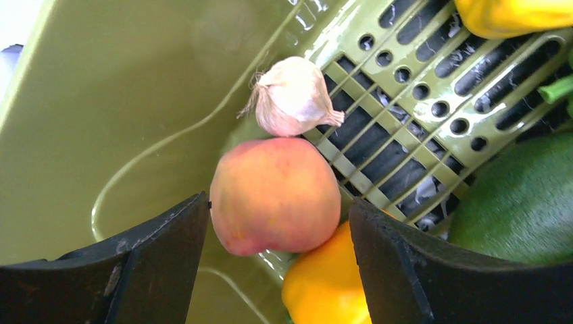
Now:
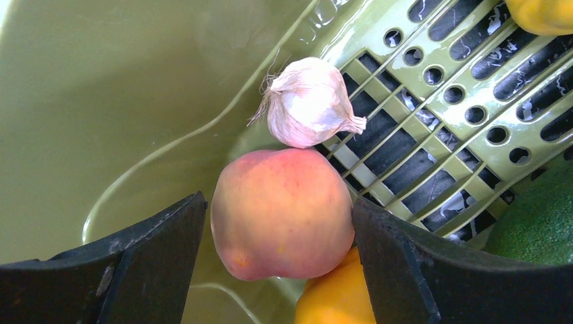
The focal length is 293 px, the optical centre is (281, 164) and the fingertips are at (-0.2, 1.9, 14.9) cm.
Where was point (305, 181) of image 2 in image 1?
[294, 162]
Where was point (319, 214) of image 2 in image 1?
[308, 191]
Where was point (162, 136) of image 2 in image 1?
[162, 130]
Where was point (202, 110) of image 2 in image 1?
[198, 106]
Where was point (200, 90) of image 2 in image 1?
[196, 88]
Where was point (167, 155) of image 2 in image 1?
[165, 148]
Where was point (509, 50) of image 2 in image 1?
[468, 52]
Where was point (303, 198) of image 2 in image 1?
[293, 177]
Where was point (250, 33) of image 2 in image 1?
[241, 37]
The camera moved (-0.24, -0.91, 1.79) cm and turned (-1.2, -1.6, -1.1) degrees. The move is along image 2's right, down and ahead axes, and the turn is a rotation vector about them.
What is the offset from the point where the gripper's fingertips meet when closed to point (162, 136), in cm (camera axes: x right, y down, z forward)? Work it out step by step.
In image 1: (162, 130)
Lens distortion: small
Without the rotation = (162, 130) rotated by (1.2, 1.6, 1.1) degrees = (172, 122)
Disparity in y = 122 - 136 = -14 px
Pixels from centre = 122 - 164 = -42 px
Depth = (focal length · move down - pixels from centre · move ahead) / disparity = (293 · (-0.91) - (-42) · 1.79) / (-14) = (-266.63 - (-75.18)) / (-14) = -191.45 / (-14) = 13.7 cm
Right of the camera = (x - centre x) · depth / focal length = (162 - 281) · 13.7 / 293 = -5.6 cm
Down from the camera = (y - centre y) · depth / focal length = (136 - 164) · 13.7 / 293 = -1.3 cm
Offset = (right, down, depth) - fingertips = (-5.6, -1.3, 13.7) - (-0.2, 1.9, 14.9) = (-5.4, -3.2, -1.2) cm
If I closed now, would that point be between the fingertips? no
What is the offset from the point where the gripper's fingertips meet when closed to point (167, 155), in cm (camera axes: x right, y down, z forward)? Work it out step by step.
In image 1: (165, 148)
Lens distortion: small
Without the rotation = (165, 148) rotated by (1.2, 1.6, 1.1) degrees = (175, 140)
Disparity in y = 140 - 155 = -15 px
Pixels from centre = 140 - 164 = -24 px
Depth = (focal length · move down - pixels from centre · move ahead) / disparity = (293 · (-0.91) - (-24) · 1.79) / (-15) = (-266.63 - (-42.96)) / (-15) = -223.67 / (-15) = 14.9 cm
Right of the camera = (x - centre x) · depth / focal length = (167 - 281) · 14.9 / 293 = -5.8 cm
Down from the camera = (y - centre y) · depth / focal length = (155 - 164) · 14.9 / 293 = -0.5 cm
Offset = (right, down, depth) - fingertips = (-5.8, -0.5, 14.9) - (-0.2, 1.9, 14.9) = (-5.6, -2.4, 0.0) cm
If I closed now, would that point be between the fingertips? no
